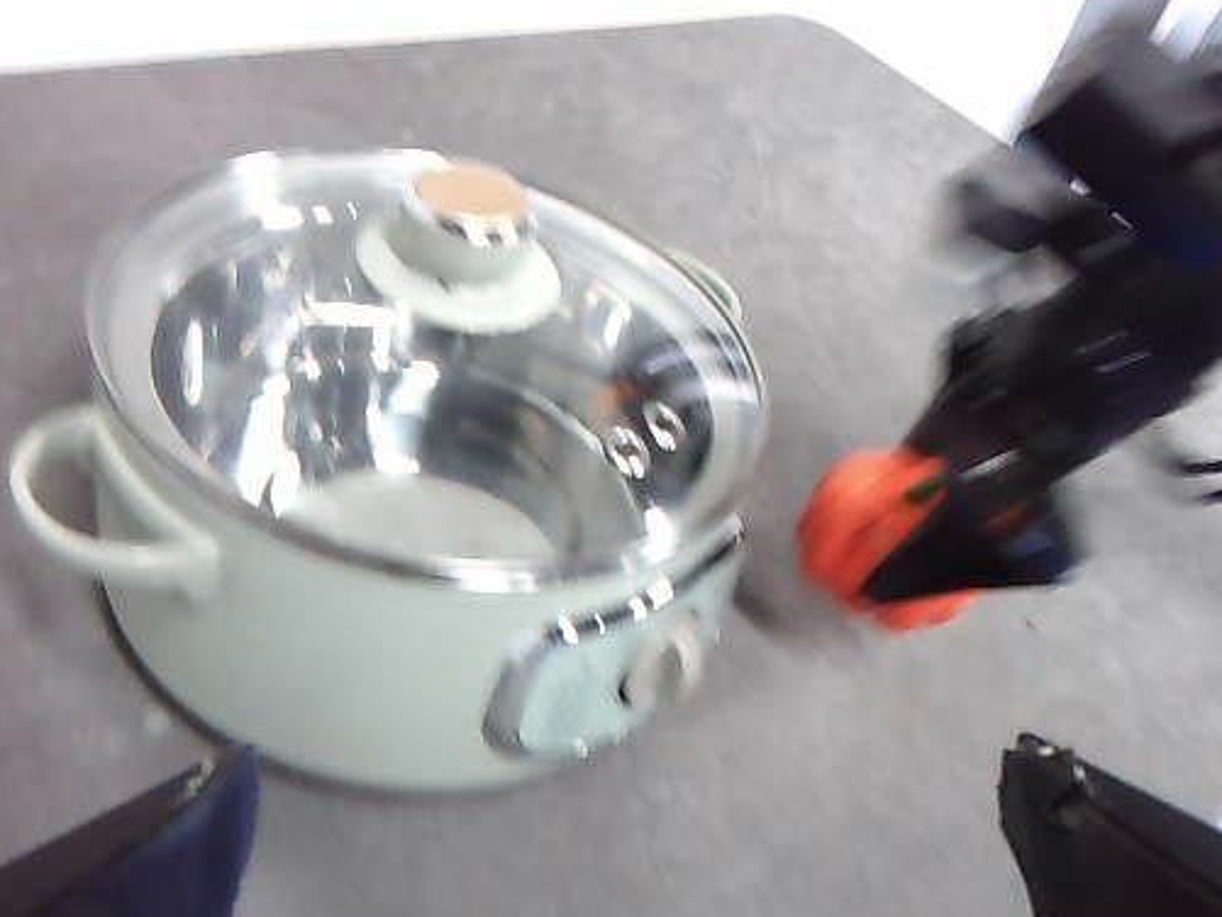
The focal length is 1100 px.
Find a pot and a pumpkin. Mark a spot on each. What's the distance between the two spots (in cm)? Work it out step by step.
Pot: pixel (410, 601), depth ~ 33.4 cm
Pumpkin: pixel (886, 535), depth ~ 46.2 cm
Difference in the image plane ~ 17.4 cm
Depth difference = 46.2 - 33.4 = 12.8 cm
Total distance = sqrt(difference in the image plane**2 + depth difference**2) = sqrt(17.4**2 + 12.8**2) = 21.6 cm
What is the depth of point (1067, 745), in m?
0.535
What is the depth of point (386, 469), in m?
0.521
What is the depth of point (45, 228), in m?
0.621
